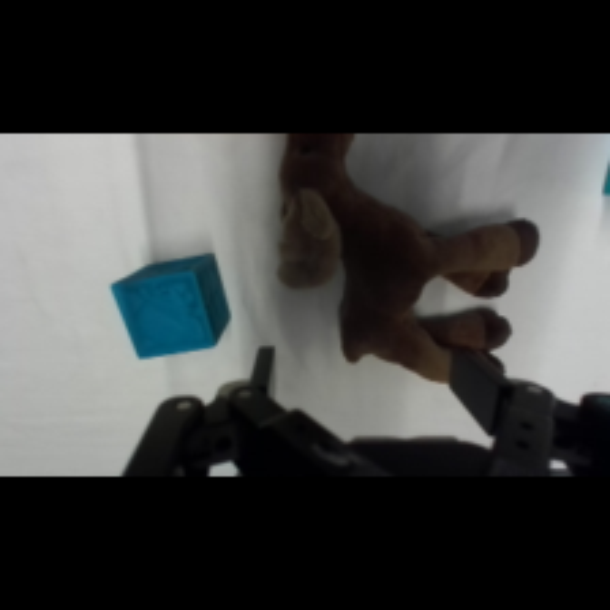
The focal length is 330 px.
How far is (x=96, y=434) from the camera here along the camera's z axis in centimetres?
31.3

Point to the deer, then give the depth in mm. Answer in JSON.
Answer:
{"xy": [388, 273], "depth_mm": 204}

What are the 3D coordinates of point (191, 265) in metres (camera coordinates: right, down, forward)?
(-0.076, -0.029, 0.220)

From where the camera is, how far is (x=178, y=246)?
9.87 inches

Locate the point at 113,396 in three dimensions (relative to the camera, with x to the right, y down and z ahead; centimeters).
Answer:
(-17.5, 7.9, 29.8)

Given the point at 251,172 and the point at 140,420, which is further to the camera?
the point at 140,420

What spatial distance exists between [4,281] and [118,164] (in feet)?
0.453

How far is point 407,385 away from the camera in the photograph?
0.290 m

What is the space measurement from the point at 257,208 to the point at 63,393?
244 mm

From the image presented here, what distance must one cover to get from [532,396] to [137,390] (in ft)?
0.977

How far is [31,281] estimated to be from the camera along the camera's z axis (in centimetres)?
26.2

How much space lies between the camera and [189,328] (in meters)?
0.217

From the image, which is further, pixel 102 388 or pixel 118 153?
pixel 102 388

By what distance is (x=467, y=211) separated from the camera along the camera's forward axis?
23.8 centimetres

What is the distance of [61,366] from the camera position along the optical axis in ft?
0.945

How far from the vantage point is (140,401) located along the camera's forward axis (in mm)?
300

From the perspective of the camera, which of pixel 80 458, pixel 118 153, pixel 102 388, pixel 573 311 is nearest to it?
pixel 118 153

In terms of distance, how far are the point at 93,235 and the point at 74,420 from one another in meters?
0.180
